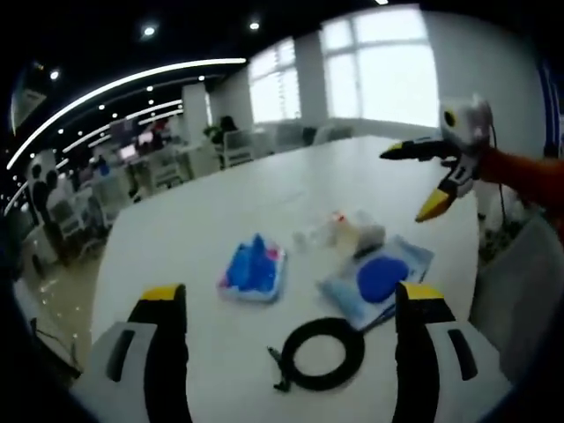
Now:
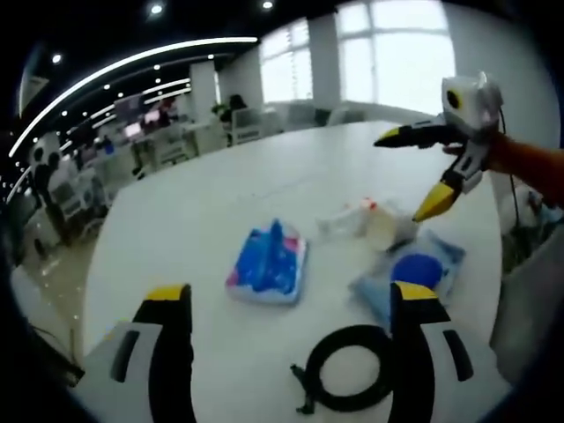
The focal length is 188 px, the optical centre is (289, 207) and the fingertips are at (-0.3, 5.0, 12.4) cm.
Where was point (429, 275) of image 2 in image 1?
[395, 276]
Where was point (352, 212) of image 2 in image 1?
[323, 225]
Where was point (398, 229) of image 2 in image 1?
[363, 238]
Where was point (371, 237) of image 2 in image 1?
[340, 245]
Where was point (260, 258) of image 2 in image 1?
[245, 266]
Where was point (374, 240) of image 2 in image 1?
[342, 248]
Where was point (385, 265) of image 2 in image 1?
[351, 269]
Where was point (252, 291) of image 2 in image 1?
[238, 291]
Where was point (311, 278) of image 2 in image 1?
[287, 280]
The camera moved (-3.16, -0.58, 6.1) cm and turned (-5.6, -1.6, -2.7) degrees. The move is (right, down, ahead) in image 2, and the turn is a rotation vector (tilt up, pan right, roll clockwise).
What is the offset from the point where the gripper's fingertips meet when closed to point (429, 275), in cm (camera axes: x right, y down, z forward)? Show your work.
Match in image 1: (395, 276)
Lens distortion: too large to triangulate
Depth ≈ 21.4 cm
Right of the camera ≈ 21.4 cm
Down from the camera ≈ 10.4 cm
From the fingertips = (right, down, depth) - fingertips = (21.4, 10.4, 21.4) - (-0.3, 5.0, 12.4) = (21.7, 5.4, 9.0) cm
Between the fingers? no
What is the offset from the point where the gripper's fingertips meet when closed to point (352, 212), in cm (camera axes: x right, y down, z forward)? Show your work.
Match in image 1: (323, 225)
Lens distortion: too large to triangulate
Depth ≈ 31.5 cm
Right of the camera ≈ 11.0 cm
Down from the camera ≈ 1.0 cm
From the fingertips = (right, down, depth) - fingertips = (11.0, 1.0, 31.5) - (-0.3, 5.0, 12.4) = (11.3, -4.0, 19.1) cm
Between the fingers? no
